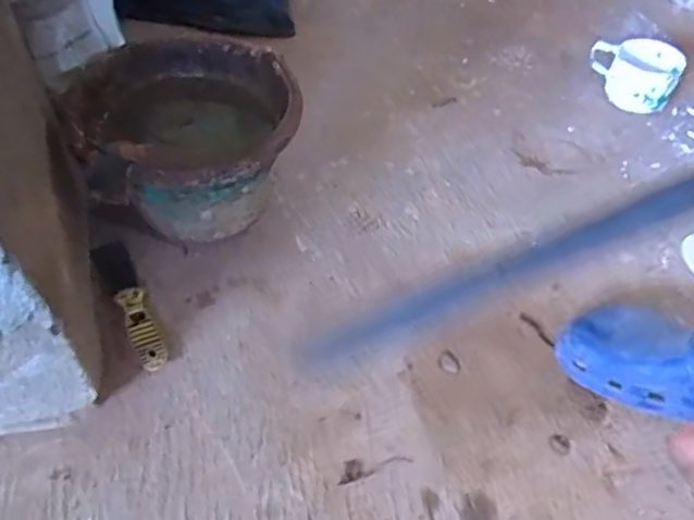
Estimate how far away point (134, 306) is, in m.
0.72
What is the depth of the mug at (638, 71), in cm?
101.0
